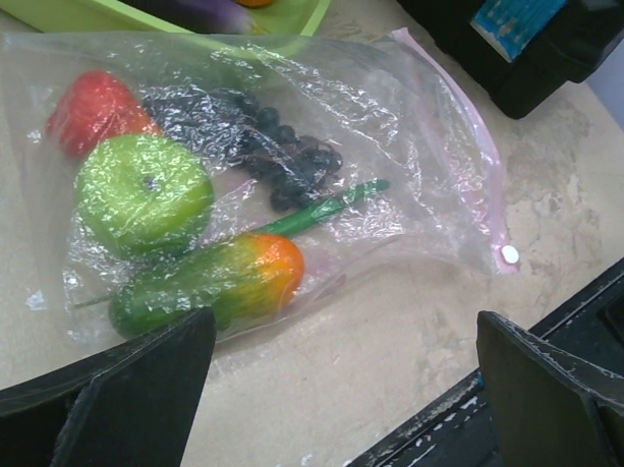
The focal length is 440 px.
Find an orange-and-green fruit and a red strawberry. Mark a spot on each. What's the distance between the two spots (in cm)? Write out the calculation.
Orange-and-green fruit: pixel (238, 277), depth ≈ 25.6 cm
Red strawberry: pixel (98, 114), depth ≈ 26.9 cm
Difference in the image plane ≈ 13.5 cm
Depth difference = 26.9 − 25.6 = 1.3 cm
Straight-line distance = √(difference in the image plane² + depth difference²) = √(13.5² + 1.3²) = 13.6 cm
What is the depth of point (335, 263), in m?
0.304
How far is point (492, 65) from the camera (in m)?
0.529
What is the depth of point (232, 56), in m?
0.306
